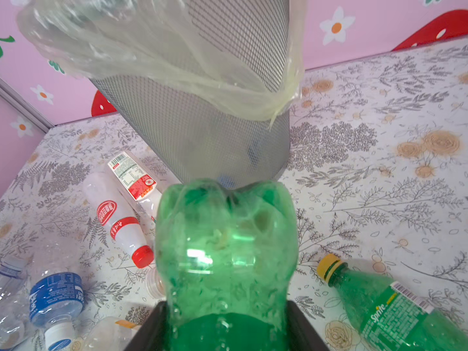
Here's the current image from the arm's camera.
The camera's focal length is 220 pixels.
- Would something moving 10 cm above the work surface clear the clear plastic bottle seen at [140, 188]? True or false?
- True
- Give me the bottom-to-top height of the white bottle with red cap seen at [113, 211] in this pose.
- 6.2 cm
